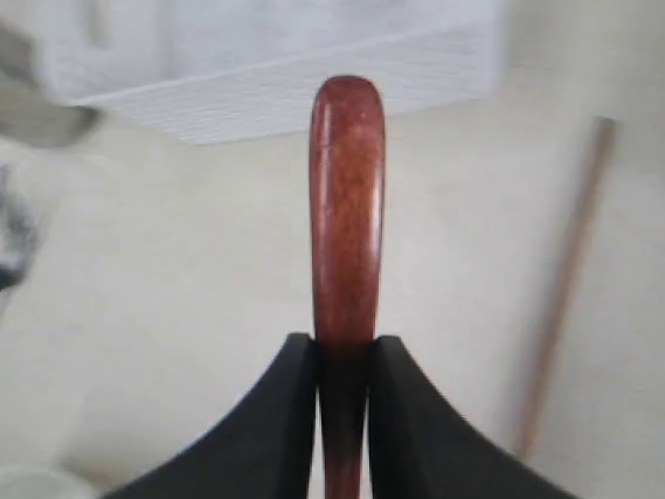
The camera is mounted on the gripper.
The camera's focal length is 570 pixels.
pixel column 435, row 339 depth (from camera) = 11.4 inches
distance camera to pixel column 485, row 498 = 2.5 inches
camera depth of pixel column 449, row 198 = 11.6 inches
